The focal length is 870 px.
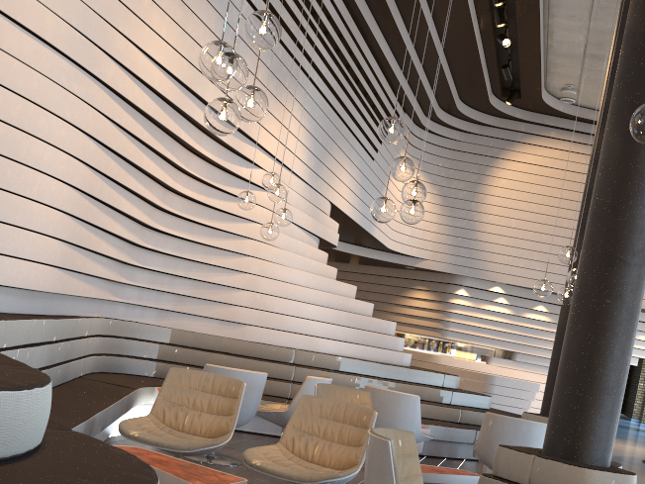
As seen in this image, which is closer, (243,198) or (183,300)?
(243,198)

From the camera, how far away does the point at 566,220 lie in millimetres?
17077

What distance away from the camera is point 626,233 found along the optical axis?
4749 millimetres

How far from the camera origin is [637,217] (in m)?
4.76

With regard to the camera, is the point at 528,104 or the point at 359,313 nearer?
the point at 359,313

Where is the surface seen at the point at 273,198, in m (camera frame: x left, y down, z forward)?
(0.42, -0.36, 7.61)

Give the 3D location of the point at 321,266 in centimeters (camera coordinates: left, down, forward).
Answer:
(2, 31, 1077)

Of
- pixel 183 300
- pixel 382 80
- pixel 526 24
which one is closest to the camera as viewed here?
pixel 183 300

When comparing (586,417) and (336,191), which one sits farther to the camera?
(336,191)

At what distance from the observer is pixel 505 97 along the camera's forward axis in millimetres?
16482

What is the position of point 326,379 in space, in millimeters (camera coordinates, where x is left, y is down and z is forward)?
(-40, 1203, 7581)

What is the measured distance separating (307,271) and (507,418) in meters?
4.11

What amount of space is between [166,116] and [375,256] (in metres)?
10.2

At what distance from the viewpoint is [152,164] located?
7270 millimetres

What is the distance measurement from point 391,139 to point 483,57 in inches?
370

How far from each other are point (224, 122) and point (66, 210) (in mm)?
2262

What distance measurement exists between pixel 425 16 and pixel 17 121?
828cm

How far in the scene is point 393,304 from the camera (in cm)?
1842

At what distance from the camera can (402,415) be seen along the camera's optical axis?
7529mm

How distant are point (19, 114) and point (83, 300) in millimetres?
2626

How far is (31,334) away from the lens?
5420mm

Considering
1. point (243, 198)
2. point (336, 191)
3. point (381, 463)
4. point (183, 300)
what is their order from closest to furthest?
point (381, 463) → point (243, 198) → point (183, 300) → point (336, 191)

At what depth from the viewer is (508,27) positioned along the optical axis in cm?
1353
